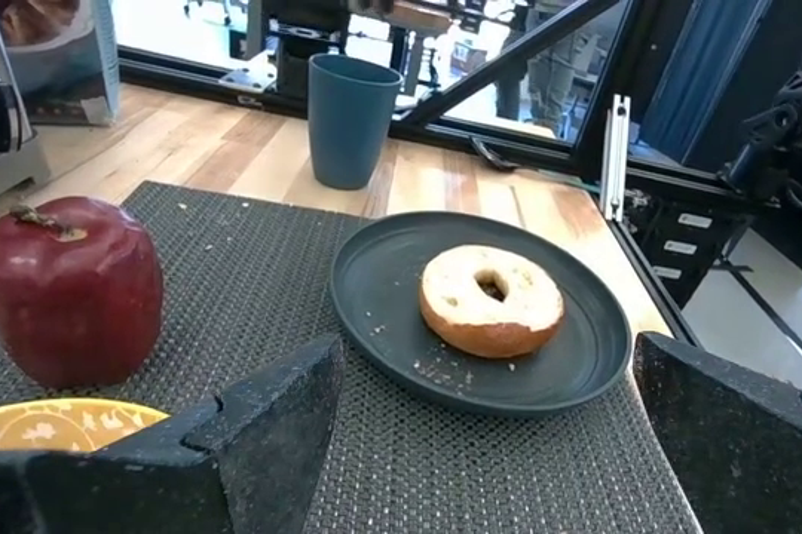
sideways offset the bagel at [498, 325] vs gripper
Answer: 2.0 centimeters to the right
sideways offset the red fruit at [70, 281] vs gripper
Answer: 15.3 centimeters to the left
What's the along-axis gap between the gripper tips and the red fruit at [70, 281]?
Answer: 7.2 centimeters
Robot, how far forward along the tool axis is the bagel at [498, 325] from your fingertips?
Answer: 15.4 centimeters
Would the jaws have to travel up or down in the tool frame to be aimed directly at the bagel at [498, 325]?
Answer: down
